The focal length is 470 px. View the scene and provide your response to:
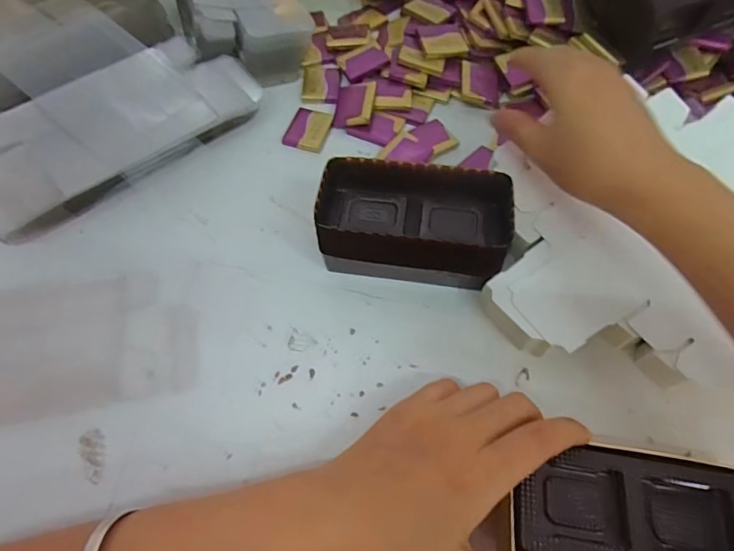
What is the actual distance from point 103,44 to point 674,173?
389 millimetres

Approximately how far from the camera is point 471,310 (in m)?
0.30

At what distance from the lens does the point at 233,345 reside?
0.29 m

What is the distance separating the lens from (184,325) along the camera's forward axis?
11.45 inches

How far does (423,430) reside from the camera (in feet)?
0.74

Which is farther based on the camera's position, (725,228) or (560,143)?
(560,143)

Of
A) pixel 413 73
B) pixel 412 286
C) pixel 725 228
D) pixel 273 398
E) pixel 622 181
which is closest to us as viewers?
pixel 725 228

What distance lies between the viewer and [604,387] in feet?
0.92

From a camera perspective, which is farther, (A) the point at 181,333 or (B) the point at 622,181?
(A) the point at 181,333

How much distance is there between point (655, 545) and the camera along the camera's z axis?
0.21 meters

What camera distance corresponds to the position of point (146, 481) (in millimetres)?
250

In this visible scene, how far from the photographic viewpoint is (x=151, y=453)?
0.845 feet

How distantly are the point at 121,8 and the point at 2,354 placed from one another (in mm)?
274

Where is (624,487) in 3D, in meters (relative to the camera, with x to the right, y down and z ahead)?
(0.124, 0.102, 0.224)

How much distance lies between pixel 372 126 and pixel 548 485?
282 millimetres

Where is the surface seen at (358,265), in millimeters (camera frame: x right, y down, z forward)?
(-6, -6, 299)

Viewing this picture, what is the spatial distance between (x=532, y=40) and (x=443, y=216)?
20.3 centimetres

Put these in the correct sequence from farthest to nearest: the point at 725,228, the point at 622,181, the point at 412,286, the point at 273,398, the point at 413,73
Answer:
1. the point at 413,73
2. the point at 412,286
3. the point at 273,398
4. the point at 622,181
5. the point at 725,228

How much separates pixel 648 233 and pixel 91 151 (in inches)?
13.73

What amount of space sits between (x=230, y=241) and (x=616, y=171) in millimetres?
241

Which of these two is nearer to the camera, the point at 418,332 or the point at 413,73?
the point at 418,332

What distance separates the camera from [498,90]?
1.295 feet

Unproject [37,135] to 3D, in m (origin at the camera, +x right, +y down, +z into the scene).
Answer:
(-0.225, -0.095, 0.318)
